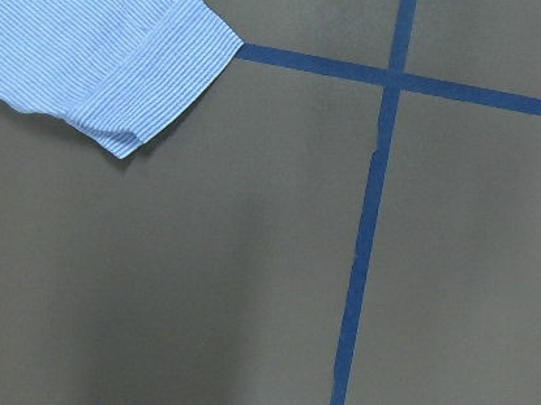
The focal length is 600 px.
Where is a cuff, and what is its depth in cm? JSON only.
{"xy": [187, 50], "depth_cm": 35.4}
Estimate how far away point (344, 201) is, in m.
0.36
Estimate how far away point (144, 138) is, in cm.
34.5
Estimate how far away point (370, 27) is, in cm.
36.1
